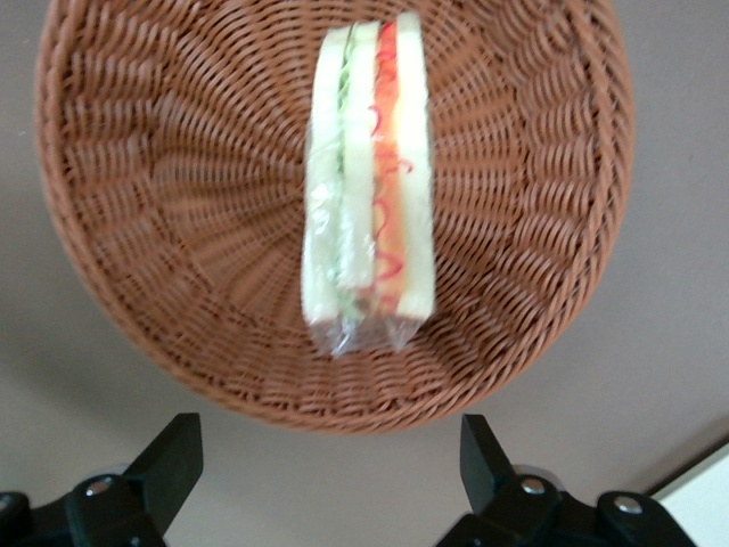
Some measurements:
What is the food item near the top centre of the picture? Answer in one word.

Sandwich

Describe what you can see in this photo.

A wrapped sandwich with layers of white bread and red and green filling sits in a round brown woven basket. The basket rests on a plain grey surface. Two black gripper fingers reach in from the bottom corners of the picture.

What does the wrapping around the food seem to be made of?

It seems to be made of clear plastic.

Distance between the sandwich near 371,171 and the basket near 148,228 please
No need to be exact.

167 mm

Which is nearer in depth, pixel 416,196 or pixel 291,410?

pixel 416,196

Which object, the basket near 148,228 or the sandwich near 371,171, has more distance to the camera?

the basket

